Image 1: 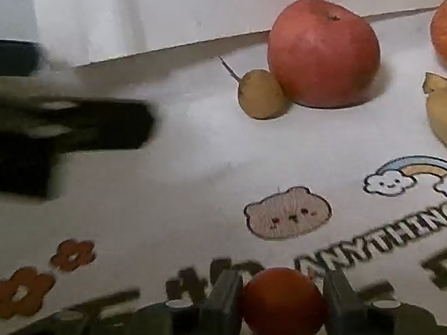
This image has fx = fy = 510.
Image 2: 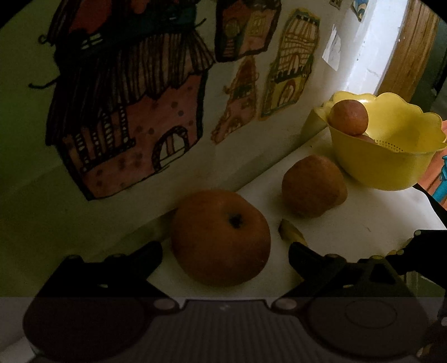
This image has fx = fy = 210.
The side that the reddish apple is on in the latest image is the right.
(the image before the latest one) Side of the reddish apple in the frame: right.
